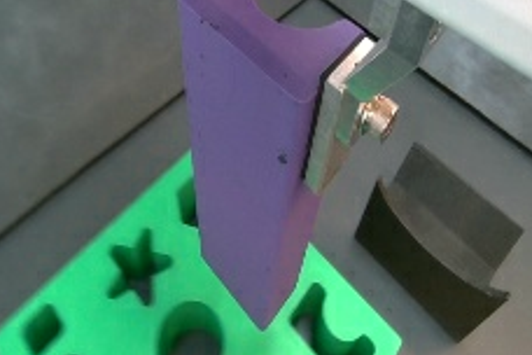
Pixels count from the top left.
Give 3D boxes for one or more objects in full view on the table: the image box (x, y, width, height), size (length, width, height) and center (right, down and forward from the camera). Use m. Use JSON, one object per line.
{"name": "black curved block", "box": [355, 145, 168, 196], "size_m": [0.117, 0.107, 0.064], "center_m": [0.171, 0.037, 0.369]}

